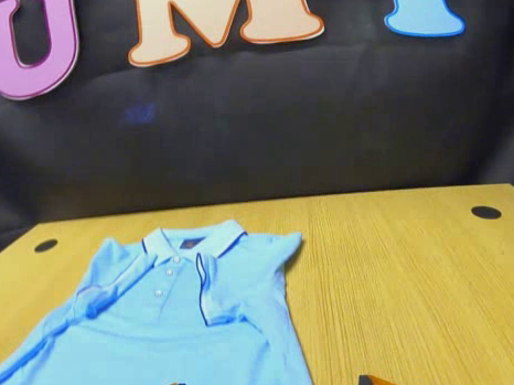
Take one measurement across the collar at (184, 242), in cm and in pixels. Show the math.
True size ≈ 15.6 cm
Opposite edges: (144, 248), (240, 236)
Size in pixels = √((240 - 144)² + (248 - 236)²) = 97 px
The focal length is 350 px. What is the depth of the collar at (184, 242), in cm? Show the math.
Distance = focal length · true size / size in pixels = 350 · 15.6 / 97 = 56.3 cm
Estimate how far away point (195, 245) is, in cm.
54.2
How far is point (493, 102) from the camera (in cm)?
57.7
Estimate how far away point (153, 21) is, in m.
0.493
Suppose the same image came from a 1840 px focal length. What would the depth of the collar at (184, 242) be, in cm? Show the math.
Distance = focal length · true size / size in pixels = 1840 · 15.6 / 97 = 295.9 cm
